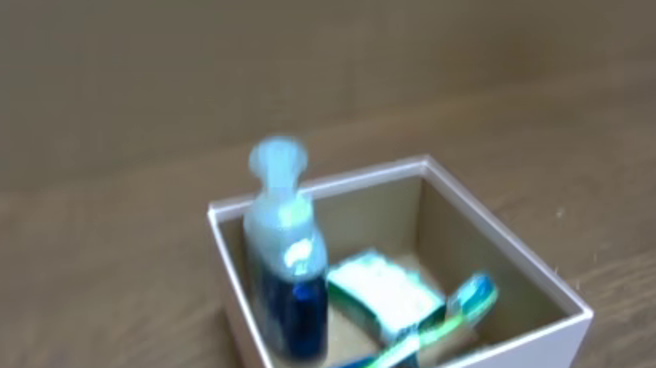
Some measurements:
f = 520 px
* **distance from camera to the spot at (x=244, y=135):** 0.67m
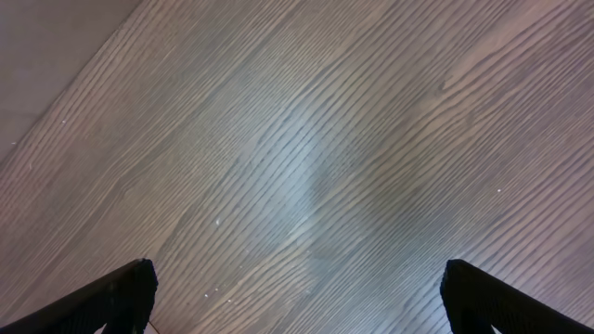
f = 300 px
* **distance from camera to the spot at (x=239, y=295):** 0.41m
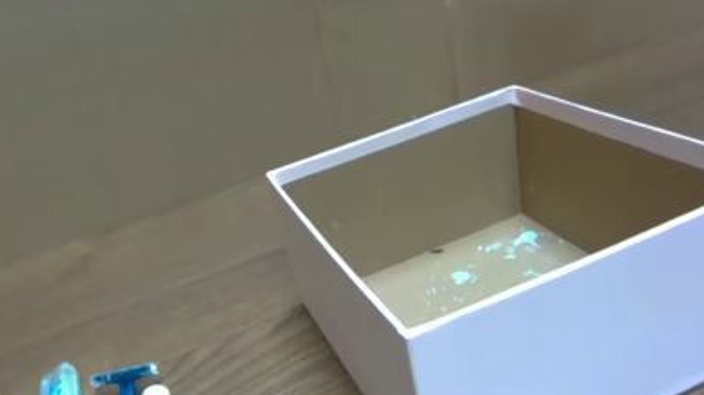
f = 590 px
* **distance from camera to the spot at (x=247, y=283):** 0.45m
